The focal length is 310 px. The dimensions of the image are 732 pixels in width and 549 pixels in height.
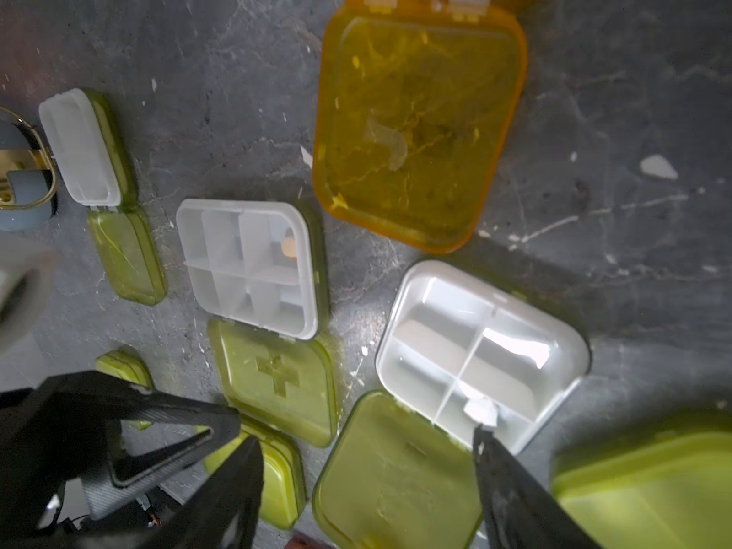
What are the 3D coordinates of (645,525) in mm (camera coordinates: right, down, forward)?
(99, 83, 105)

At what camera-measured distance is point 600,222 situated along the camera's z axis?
10.0cm

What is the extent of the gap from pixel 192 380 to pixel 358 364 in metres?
0.184

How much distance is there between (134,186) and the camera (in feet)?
0.727

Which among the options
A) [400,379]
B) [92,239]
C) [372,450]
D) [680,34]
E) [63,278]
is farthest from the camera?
[63,278]

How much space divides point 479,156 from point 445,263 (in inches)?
1.62

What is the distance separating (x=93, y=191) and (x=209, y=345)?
0.418 ft

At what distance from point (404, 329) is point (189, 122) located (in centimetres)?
16.0

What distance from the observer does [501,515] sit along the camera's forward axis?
0.079m

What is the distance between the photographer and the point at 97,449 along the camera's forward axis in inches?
6.25

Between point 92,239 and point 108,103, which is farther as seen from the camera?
point 92,239

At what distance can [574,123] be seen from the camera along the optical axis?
0.312 feet

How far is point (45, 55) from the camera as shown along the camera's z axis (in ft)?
0.735

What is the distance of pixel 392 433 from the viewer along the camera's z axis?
0.168 metres

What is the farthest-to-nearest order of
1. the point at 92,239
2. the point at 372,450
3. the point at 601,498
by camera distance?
1. the point at 92,239
2. the point at 372,450
3. the point at 601,498

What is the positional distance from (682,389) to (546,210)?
0.074 metres

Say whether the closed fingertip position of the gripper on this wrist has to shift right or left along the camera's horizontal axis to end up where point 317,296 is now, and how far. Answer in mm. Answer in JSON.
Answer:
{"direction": "left", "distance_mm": 28}

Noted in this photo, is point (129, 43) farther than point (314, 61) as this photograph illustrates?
Yes

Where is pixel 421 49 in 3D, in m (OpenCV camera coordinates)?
(0.019, -0.072, 0.105)

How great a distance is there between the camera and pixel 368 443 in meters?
0.180

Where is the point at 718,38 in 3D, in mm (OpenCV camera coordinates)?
(91, -56, 76)

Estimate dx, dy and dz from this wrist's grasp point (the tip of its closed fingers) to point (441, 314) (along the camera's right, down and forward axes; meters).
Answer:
(0.031, -0.034, 0.042)

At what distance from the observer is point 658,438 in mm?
106

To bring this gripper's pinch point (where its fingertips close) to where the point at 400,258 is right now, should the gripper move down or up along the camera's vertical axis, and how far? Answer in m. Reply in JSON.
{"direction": "up", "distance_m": 0.058}

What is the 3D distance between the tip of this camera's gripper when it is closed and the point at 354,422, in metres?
0.092

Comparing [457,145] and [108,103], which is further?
[108,103]

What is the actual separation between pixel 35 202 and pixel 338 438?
312 millimetres
